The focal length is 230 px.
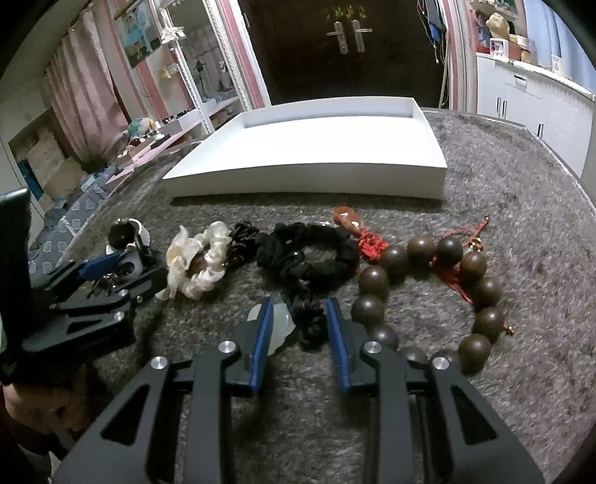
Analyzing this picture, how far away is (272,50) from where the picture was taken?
125.5 centimetres

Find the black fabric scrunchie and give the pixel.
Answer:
(310, 256)

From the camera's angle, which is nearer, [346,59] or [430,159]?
[430,159]

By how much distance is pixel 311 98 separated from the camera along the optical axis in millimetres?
1527

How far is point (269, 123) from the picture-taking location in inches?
15.41

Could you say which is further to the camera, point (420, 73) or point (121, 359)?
point (420, 73)

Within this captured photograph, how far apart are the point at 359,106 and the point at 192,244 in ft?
1.106

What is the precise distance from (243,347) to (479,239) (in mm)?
168

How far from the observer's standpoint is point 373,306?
0.362 ft

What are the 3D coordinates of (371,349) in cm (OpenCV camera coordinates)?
(2.5, 3.6, 7.0)

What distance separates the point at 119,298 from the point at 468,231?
246mm

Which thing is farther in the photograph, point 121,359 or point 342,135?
point 342,135

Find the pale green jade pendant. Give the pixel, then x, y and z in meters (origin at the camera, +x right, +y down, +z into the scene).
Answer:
[280,324], at (-0.010, 0.043, 0.118)

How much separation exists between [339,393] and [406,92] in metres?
1.878

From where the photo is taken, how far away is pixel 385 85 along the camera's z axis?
4.288ft

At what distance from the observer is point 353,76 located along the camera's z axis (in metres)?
1.317

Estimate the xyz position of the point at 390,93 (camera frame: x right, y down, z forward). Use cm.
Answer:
(68.3, -112.8, 134.3)

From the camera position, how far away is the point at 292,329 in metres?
0.117

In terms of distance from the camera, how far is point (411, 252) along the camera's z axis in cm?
12.9
